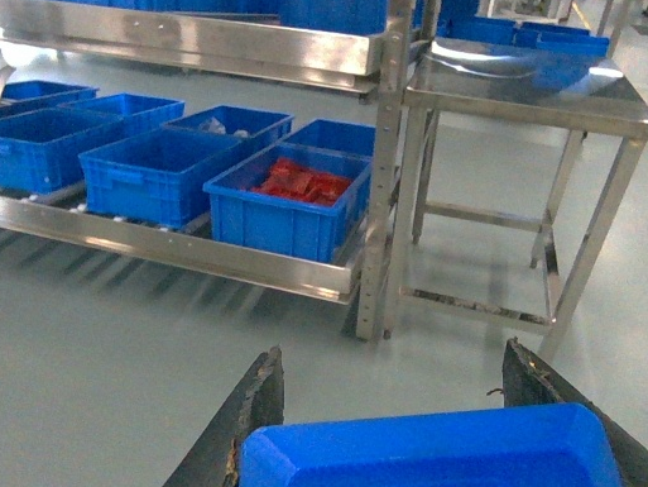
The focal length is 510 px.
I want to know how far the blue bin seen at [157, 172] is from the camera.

138 centimeters

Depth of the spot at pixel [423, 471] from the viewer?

6 centimeters

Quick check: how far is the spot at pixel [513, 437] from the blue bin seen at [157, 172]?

141 centimeters

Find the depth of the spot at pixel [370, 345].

157 centimeters

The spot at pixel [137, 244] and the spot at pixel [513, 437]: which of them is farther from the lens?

the spot at pixel [137, 244]

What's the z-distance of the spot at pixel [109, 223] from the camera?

144 centimeters

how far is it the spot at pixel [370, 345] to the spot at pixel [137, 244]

75 centimeters

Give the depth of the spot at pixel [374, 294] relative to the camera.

146 centimeters

